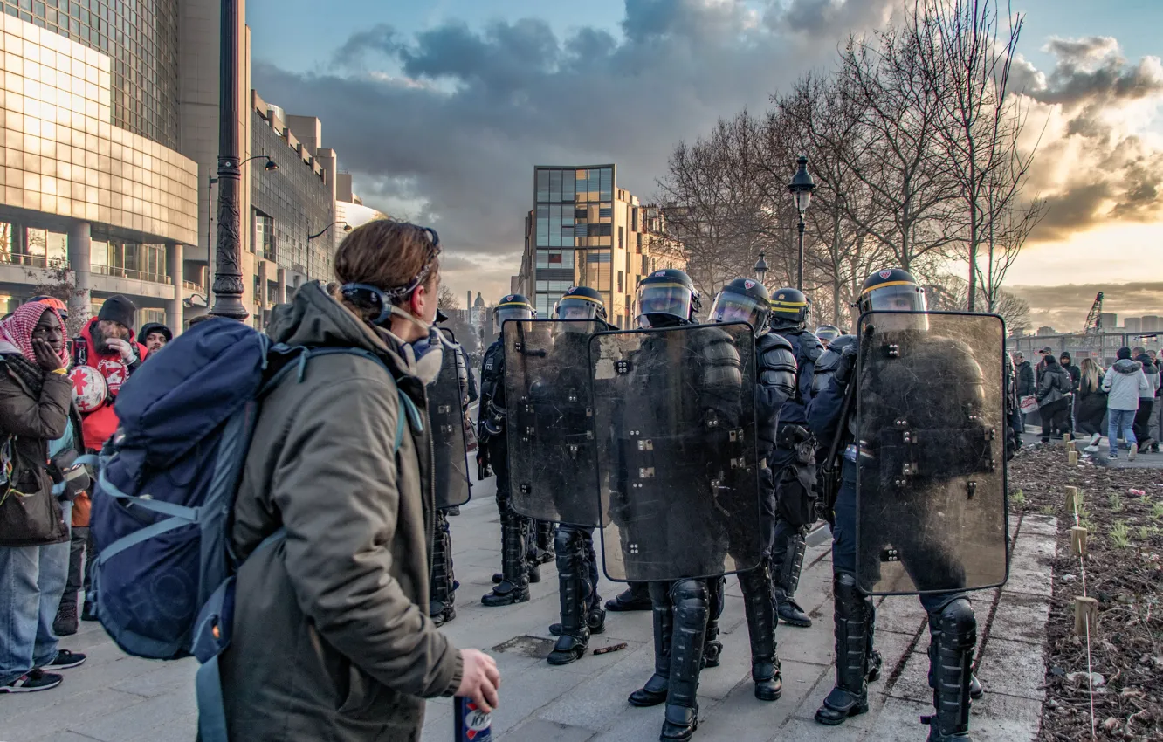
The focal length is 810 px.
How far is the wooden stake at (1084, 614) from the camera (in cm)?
429.3
